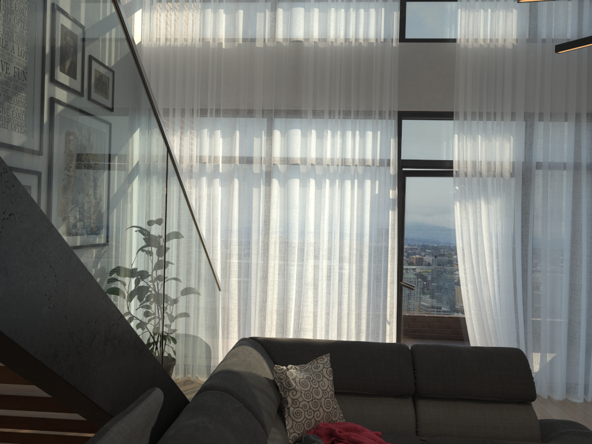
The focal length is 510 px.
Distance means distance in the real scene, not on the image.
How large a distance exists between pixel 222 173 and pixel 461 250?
2.16 m

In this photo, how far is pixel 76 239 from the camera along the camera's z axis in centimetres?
135

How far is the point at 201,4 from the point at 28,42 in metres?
3.76

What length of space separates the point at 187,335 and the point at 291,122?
271 cm

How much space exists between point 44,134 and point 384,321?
3.82 meters

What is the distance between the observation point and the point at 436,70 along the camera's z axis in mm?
4590

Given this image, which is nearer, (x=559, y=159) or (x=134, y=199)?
(x=134, y=199)

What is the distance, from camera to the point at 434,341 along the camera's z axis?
4855mm

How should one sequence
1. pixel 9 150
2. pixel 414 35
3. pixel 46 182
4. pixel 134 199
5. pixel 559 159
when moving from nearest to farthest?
pixel 9 150 → pixel 46 182 → pixel 134 199 → pixel 559 159 → pixel 414 35

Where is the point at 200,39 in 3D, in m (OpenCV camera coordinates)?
(-0.84, -1.61, 4.54)

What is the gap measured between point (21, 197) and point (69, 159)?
288mm

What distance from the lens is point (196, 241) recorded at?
2537mm

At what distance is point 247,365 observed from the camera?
2.55m

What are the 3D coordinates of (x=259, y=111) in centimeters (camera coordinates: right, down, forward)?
(-32, -97, 452)

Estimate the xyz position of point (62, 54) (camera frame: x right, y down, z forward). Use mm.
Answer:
(-570, -409, 1253)

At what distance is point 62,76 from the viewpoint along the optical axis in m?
1.25

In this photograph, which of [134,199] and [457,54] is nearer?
[134,199]

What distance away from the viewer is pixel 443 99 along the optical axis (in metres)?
4.59

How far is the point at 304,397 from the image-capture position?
259 centimetres

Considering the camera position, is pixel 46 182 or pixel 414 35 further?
pixel 414 35

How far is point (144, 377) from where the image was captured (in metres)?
1.74

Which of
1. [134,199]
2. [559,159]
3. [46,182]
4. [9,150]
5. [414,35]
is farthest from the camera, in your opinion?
[414,35]

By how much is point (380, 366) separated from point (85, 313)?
1945mm
